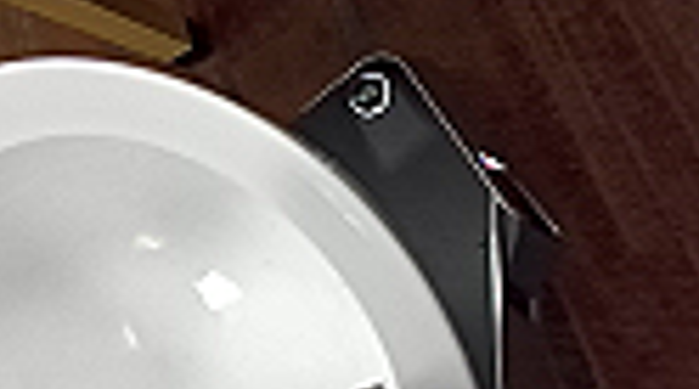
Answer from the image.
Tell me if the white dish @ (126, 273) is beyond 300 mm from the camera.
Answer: no
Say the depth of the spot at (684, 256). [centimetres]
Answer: 72.1 cm
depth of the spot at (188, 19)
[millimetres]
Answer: 1137 mm
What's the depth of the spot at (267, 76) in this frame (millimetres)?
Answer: 1034 mm
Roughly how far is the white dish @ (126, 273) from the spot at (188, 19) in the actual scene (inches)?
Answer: 42.8 in
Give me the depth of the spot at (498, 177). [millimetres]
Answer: 576 mm
